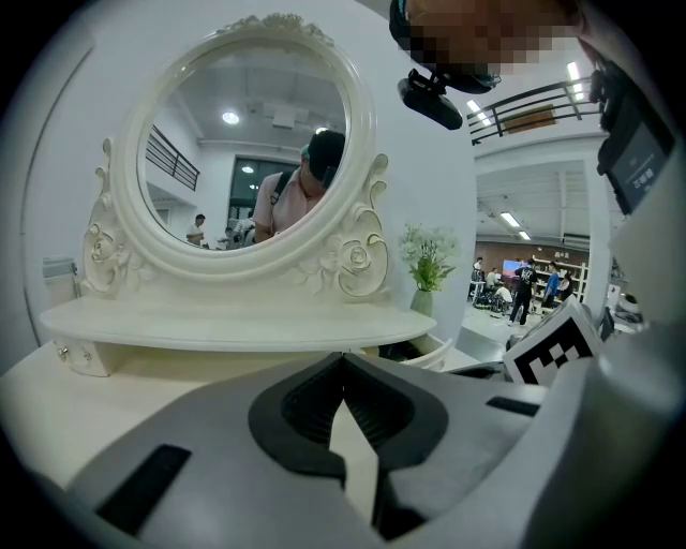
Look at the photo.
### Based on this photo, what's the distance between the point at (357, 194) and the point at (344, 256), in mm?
124 mm.

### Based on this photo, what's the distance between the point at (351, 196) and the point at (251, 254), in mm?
202 mm.

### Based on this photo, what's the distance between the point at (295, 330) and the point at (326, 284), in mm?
122 mm.

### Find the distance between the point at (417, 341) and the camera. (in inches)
10.5 in.

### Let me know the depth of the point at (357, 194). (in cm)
29.2 cm.

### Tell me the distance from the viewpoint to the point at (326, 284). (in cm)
30.9 cm.

